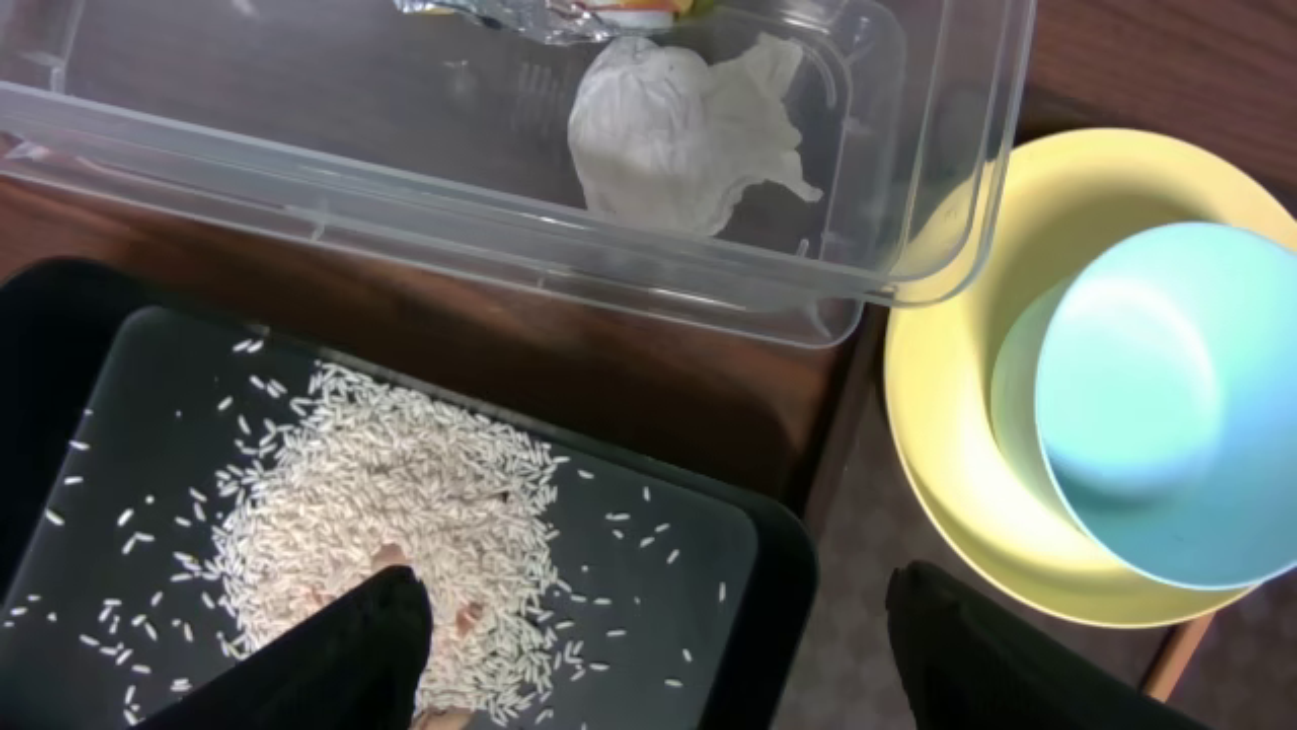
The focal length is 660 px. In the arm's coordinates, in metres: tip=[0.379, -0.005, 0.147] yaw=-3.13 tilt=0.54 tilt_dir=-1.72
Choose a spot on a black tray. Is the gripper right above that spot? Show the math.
Black tray: at (92, 327)
Spot straight below the gripper: (610, 488)
Gap right in the image ~ -0.183 m
Gap up in the image ~ 0.057 m
Image right, in the arm's axes = (cos(yaw), sin(yaw)) = (cos(-3.13), sin(-3.13)) = (-1.000, -0.012)
Image up, in the arm's axes = (-sin(yaw), cos(yaw)) = (0.012, -1.000)
Move = gap right * image right + gap up * image up = -0.183 * (-1.000, -0.012) + 0.057 * (0.012, -1.000) = (0.184, -0.055) m
New position = tip + move = (0.379, -0.005) + (0.184, -0.055) = (0.563, -0.060) m
Distance to move = sqrt(0.184**2 + (-0.055)**2) = 0.192 m
Lined up (within 0.02 m)? 0.192 >= 0.02, so no
